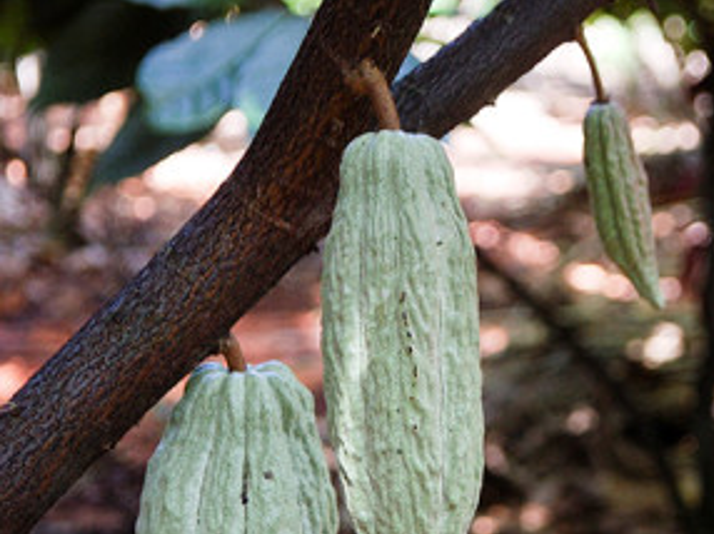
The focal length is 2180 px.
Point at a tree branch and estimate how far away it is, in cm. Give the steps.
Location: (602, 380)
Edges: (480, 248), (692, 520)
Size in pixels = sqrt((692 - 480)^2 + (520 - 248)^2) = 345 px
True size: about 34.0 cm
Depth = focal length * true size / size in pixels = 2180 * 34.0 / 345 = 214.8 cm
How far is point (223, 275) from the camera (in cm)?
104.1
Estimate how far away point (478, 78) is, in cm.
107.1
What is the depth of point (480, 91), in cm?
107.4
